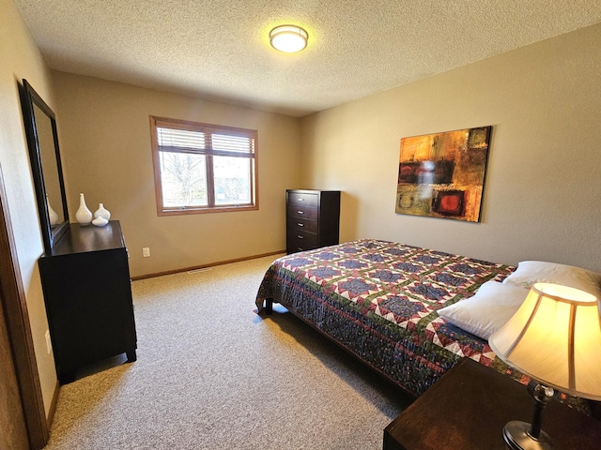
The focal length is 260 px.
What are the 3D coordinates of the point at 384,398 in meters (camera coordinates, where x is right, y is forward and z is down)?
(0.52, 1.61, 1.07)

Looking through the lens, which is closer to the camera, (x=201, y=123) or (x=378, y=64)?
(x=378, y=64)

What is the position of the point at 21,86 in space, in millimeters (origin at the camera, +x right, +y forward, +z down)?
(-1752, 1640, -868)

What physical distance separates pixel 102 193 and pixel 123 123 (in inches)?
34.7

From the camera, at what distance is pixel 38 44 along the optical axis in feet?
7.26

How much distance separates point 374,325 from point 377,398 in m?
0.46

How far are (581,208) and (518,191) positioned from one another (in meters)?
0.42

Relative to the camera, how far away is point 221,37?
6.84 feet

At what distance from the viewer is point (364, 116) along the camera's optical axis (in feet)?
11.8

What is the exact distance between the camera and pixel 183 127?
355 centimetres

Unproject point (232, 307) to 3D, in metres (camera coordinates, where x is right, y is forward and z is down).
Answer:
(-0.71, 2.73, 0.86)

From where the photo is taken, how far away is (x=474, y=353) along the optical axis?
1.18 metres

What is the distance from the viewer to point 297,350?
2064mm

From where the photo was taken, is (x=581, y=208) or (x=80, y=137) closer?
(x=581, y=208)

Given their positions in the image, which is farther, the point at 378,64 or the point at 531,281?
the point at 378,64

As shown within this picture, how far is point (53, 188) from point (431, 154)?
3609 mm

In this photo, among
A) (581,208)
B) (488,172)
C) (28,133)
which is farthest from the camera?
(488,172)

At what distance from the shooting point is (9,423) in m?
1.07

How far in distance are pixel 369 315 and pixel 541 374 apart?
1031 millimetres

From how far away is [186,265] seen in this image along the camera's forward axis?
379 centimetres

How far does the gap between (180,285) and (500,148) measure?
3765 mm

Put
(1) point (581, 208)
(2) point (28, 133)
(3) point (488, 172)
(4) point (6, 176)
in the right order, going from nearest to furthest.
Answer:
(4) point (6, 176) → (2) point (28, 133) → (1) point (581, 208) → (3) point (488, 172)

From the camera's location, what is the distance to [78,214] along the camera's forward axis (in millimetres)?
2574
